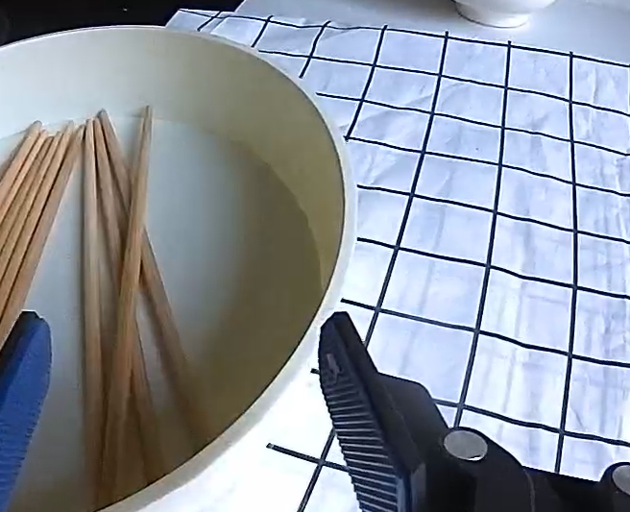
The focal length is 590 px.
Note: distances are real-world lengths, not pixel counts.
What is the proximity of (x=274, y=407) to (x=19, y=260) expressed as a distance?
0.169 meters

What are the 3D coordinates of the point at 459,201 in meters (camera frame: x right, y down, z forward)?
(0.080, -0.028, 0.317)

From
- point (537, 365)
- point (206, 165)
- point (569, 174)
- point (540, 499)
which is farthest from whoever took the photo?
point (569, 174)

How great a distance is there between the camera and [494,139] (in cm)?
35.1

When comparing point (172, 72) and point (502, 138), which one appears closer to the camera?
point (172, 72)

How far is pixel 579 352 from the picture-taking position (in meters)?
0.253

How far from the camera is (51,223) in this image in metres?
0.275

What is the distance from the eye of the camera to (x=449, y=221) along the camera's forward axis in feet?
1.008

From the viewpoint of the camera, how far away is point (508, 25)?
0.452 metres

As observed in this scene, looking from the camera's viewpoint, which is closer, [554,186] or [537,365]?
[537,365]

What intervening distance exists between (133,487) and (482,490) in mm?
153

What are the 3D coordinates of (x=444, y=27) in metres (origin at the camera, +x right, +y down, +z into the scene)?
(0.113, -0.183, 0.455)

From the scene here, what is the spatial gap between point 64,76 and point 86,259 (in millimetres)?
131

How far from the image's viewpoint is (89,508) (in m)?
0.183

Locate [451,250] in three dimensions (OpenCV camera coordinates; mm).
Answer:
(70, -2, 294)

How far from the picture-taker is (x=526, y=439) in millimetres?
226

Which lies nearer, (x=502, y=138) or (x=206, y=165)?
(x=206, y=165)

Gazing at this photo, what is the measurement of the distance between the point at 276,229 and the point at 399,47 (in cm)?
20.4

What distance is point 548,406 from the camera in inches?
9.26

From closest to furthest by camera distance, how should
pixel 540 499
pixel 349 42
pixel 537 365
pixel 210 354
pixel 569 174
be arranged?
pixel 540 499 → pixel 210 354 → pixel 537 365 → pixel 569 174 → pixel 349 42

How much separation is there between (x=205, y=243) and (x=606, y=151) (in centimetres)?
25.8

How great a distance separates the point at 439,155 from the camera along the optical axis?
342mm

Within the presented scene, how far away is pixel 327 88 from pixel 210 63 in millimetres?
116
